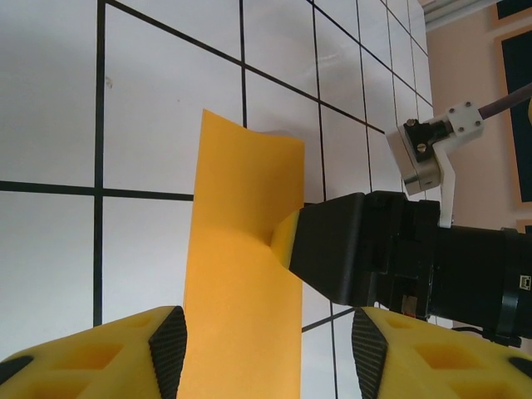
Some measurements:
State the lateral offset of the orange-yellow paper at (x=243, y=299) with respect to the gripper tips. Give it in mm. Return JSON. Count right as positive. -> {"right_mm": -16}
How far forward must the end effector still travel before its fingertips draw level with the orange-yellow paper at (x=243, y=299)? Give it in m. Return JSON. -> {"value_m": 0.097}
